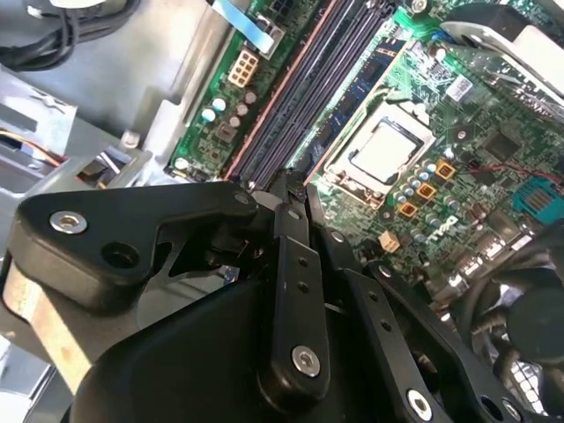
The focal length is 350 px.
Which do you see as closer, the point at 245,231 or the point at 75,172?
the point at 245,231

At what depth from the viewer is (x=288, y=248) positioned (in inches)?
3.84

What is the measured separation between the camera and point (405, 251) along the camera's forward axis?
0.283m

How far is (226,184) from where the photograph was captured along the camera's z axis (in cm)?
11.6

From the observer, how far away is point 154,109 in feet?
0.783

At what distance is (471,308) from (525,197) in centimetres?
9.0

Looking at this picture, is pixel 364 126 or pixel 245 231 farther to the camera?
pixel 364 126

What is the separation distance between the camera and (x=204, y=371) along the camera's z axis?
0.060 metres

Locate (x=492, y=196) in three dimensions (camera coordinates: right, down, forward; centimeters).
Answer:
(15.7, -1.0, 25.7)

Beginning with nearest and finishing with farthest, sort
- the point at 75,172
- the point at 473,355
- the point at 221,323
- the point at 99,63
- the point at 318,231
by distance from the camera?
the point at 221,323 < the point at 473,355 < the point at 318,231 < the point at 75,172 < the point at 99,63

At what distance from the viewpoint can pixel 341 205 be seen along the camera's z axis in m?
0.260

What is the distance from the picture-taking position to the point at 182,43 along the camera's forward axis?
0.217 metres

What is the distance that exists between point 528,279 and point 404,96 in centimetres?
13.4

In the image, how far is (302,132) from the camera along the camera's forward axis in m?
0.226

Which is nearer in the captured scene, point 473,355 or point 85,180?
point 473,355

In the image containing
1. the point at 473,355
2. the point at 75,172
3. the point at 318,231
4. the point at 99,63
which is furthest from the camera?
the point at 99,63

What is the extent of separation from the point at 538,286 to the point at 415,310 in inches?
5.83

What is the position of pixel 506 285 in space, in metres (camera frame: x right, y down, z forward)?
(0.142, 0.047, 0.218)

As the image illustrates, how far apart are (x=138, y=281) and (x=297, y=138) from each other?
0.176 meters

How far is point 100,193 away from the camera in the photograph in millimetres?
82

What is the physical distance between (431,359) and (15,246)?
0.100 metres

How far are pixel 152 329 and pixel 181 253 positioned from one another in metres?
0.041

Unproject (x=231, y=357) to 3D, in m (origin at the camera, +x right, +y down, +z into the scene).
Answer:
(-0.009, 0.027, 0.065)
